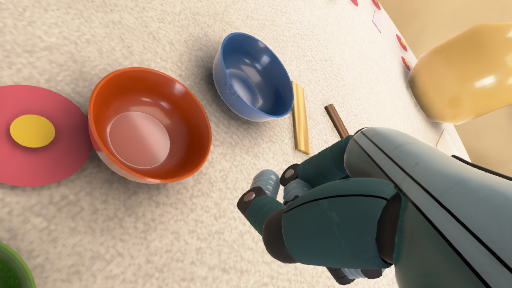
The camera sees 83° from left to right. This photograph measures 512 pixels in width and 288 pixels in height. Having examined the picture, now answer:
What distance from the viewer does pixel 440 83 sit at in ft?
2.808

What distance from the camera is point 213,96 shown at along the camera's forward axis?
0.330 metres

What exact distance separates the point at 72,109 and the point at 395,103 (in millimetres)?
763

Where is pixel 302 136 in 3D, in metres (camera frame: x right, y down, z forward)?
(0.065, -0.010, 0.406)

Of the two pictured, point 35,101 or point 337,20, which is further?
point 337,20

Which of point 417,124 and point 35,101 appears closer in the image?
point 35,101

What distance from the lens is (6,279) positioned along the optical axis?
0.152 metres

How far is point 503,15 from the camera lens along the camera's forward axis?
6.373 ft

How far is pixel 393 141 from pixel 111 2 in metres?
0.301

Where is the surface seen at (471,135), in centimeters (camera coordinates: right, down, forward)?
(177.1, -7.0, 239.3)

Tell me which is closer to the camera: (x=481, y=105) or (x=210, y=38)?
(x=210, y=38)

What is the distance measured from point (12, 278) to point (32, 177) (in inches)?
2.50

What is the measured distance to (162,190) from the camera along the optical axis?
0.806ft

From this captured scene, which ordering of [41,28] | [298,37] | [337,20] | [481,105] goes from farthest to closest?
[481,105], [337,20], [298,37], [41,28]

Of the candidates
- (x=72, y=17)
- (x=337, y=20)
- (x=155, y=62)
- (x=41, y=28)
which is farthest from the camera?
(x=337, y=20)

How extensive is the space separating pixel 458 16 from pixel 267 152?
2390 mm

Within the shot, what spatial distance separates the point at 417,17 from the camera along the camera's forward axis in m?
2.166

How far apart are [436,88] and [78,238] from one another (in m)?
0.964

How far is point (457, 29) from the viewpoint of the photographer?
2.092 meters

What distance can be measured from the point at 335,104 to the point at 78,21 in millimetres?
411

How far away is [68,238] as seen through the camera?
190mm

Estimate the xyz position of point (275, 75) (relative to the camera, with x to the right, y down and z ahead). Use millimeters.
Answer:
(25, -88, 376)

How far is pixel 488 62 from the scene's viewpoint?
0.778 m
